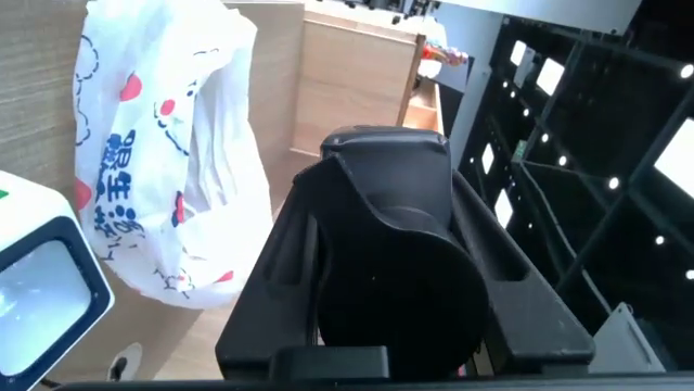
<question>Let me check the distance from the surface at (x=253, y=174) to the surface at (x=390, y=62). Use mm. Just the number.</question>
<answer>419</answer>
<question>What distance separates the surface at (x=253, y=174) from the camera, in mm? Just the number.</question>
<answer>504</answer>
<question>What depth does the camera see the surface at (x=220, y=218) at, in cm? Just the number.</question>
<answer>46.8</answer>
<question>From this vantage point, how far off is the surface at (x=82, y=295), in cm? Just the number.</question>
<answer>24.3</answer>
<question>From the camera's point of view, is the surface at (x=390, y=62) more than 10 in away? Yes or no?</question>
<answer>yes</answer>
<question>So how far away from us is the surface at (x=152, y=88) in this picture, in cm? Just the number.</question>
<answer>27.7</answer>
